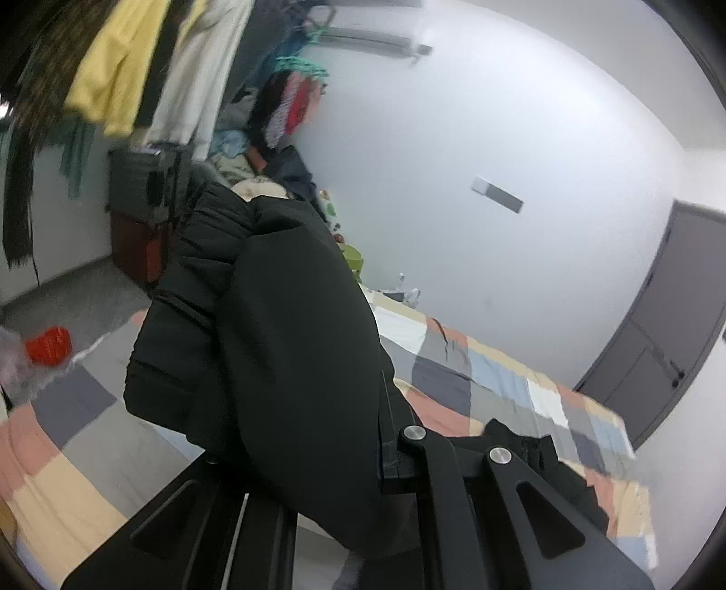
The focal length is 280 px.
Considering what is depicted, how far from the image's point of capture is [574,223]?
4.472 feet

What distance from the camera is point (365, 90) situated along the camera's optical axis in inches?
56.81

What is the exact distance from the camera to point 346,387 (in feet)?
0.267

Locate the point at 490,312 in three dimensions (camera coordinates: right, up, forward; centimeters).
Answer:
(92.2, -5.4, 178.2)

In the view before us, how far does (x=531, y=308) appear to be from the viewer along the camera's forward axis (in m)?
1.669

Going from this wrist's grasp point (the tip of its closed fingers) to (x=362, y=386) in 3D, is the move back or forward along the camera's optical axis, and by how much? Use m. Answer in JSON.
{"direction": "back", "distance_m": 0.046}

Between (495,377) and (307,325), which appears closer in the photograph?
(307,325)

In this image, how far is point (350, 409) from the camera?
0.256 feet

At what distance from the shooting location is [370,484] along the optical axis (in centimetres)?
7.1

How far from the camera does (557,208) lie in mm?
1376

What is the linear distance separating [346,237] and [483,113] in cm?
126.7

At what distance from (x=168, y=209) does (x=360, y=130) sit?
1.269m

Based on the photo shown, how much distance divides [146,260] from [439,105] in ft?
6.473

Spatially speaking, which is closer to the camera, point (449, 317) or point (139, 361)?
point (139, 361)

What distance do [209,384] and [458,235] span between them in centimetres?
179.6

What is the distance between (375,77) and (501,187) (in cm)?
108.9

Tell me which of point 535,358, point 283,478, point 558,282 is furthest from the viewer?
point 535,358

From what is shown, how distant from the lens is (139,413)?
2.74 inches

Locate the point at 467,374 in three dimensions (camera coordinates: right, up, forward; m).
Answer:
(0.324, -0.206, 0.761)

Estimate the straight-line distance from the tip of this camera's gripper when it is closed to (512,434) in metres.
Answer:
0.598

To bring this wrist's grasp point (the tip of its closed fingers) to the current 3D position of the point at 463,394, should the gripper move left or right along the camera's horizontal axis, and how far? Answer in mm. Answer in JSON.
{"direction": "right", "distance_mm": 282}

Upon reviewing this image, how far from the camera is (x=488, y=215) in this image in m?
1.556

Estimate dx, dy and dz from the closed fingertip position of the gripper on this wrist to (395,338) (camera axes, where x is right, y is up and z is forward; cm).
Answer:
(11.1, -6.3, 66.5)

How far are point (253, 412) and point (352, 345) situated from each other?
3.8cm

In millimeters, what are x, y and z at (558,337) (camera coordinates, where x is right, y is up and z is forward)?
(1489, -245, 1663)

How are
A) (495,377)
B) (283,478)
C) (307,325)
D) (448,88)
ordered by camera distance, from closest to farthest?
(283,478) < (307,325) < (495,377) < (448,88)
